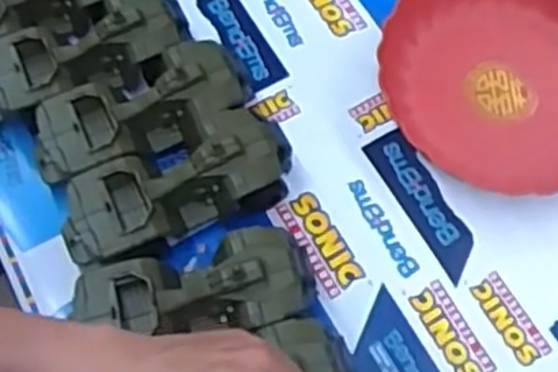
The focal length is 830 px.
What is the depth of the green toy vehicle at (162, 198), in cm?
71.0
